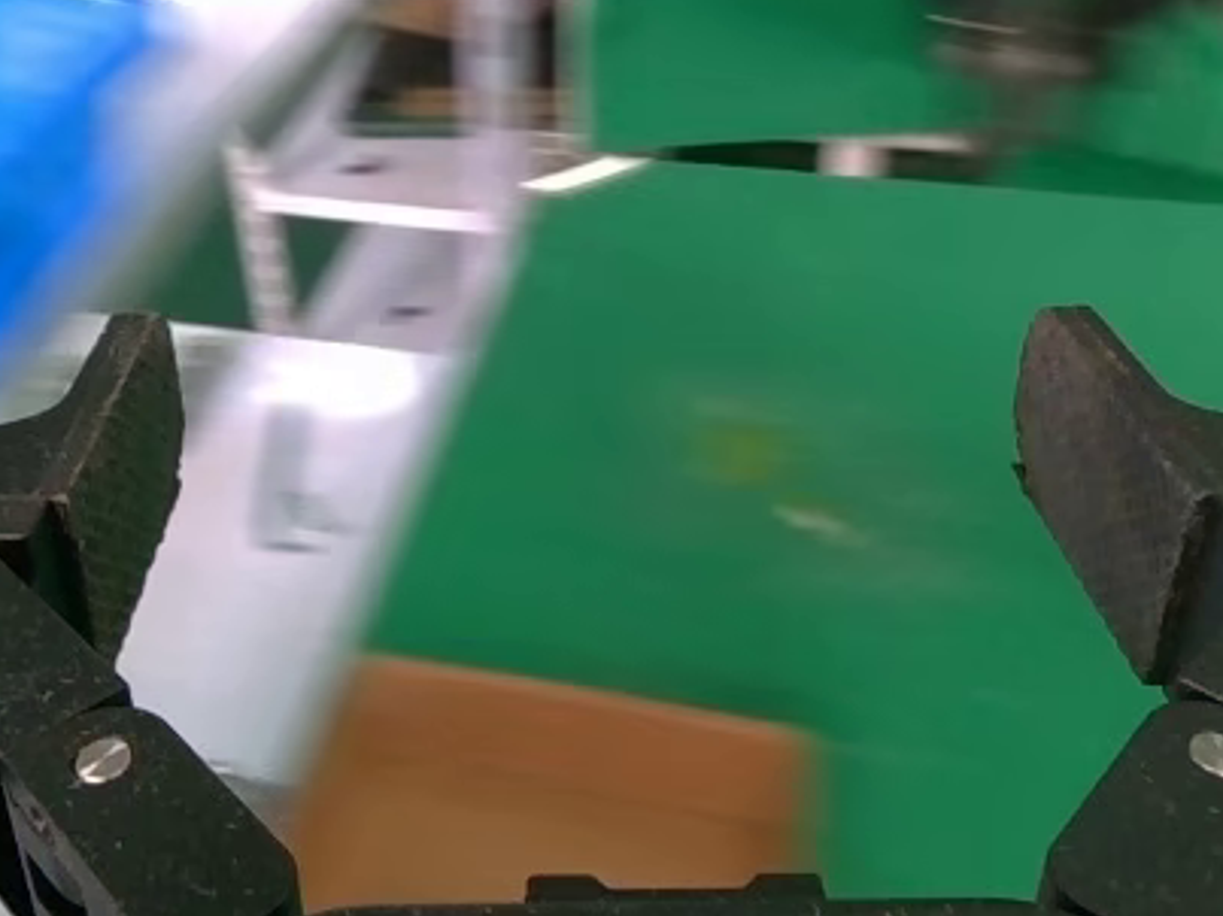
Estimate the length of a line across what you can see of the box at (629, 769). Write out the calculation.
Actual size ≈ 19.7 cm
Endpoints: (311, 785), (808, 761)
Size in the image = √((808 - 311)² + (785 - 761)²) = 498 px
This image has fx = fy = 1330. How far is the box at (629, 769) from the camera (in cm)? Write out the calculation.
Distance = focal length · actual size / size in the image = 1330 · 19.7 / 498 = 52.6 cm
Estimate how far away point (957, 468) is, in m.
0.683
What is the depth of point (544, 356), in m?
0.767
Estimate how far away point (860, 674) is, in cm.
57.9
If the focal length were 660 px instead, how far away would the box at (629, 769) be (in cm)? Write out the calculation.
Distance = focal length · actual size / size in the image = 660 · 19.7 / 498 = 26.1 cm
